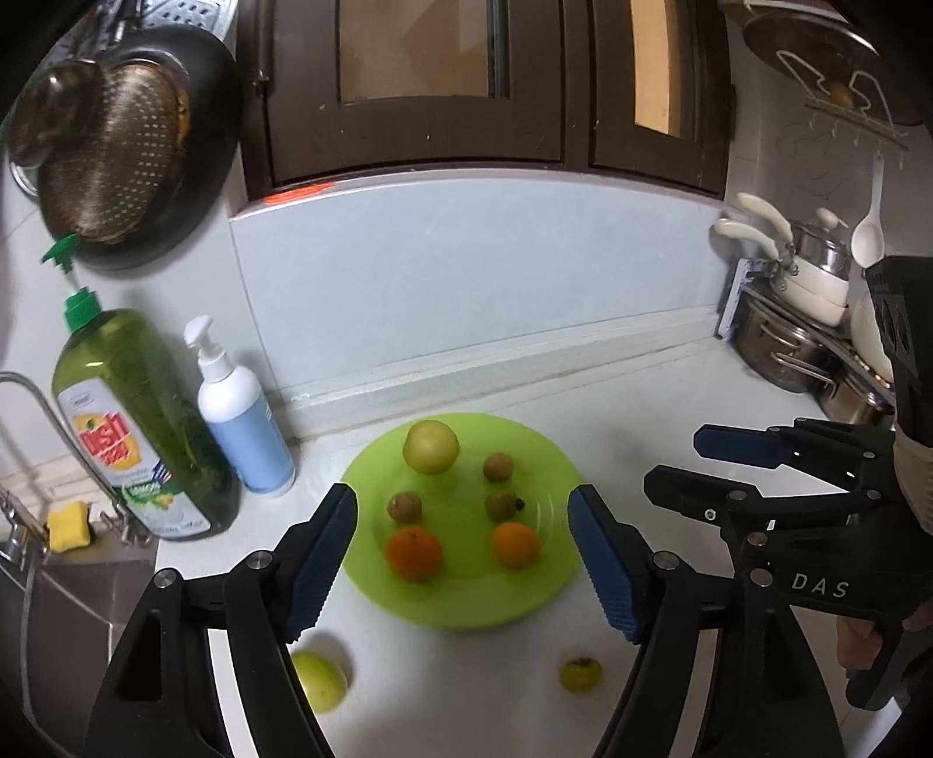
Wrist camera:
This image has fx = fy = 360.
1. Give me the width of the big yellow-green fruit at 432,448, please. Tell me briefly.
Best guess: 1.9 inches.
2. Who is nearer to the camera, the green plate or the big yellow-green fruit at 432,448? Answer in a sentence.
The green plate is closer.
